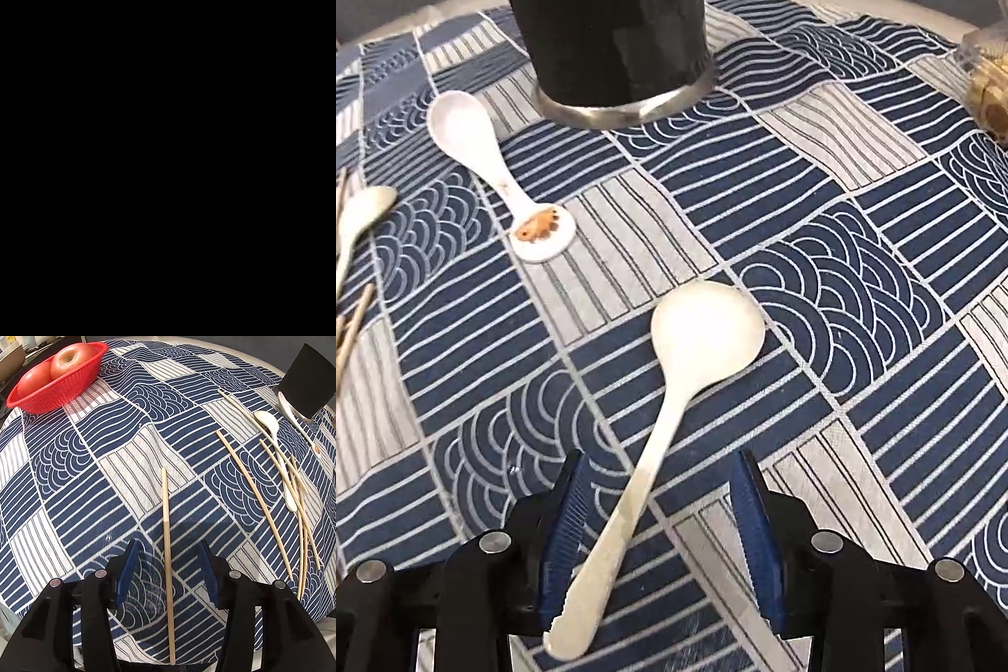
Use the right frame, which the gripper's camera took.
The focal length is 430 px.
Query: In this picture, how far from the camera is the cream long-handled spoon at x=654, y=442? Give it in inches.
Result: I'd estimate 5.8 inches.
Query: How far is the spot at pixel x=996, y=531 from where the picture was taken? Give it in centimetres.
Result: I'd estimate 12.3 centimetres.
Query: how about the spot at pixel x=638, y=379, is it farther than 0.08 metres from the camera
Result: yes
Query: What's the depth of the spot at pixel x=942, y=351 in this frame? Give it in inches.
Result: The depth is 6.1 inches.
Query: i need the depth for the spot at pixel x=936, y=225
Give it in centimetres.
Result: About 17.8 centimetres from the camera.
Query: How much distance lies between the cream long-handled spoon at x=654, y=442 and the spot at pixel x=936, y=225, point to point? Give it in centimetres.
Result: Roughly 16.8 centimetres in a straight line.
